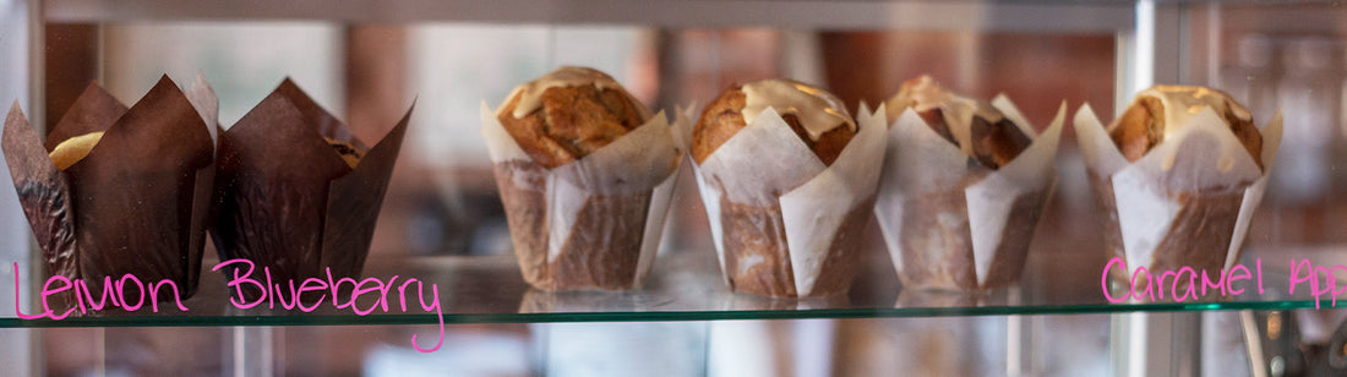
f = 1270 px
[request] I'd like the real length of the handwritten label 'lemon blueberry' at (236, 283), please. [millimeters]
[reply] Approx. 188mm
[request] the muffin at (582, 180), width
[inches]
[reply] Approx. 3.3in
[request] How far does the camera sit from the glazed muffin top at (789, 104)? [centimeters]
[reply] Approx. 56.2cm
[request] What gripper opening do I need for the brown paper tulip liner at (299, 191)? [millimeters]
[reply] Approx. 87mm
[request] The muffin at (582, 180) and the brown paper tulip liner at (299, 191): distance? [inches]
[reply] Approx. 4.9in
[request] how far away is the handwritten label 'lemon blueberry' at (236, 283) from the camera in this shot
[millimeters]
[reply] Approx. 562mm
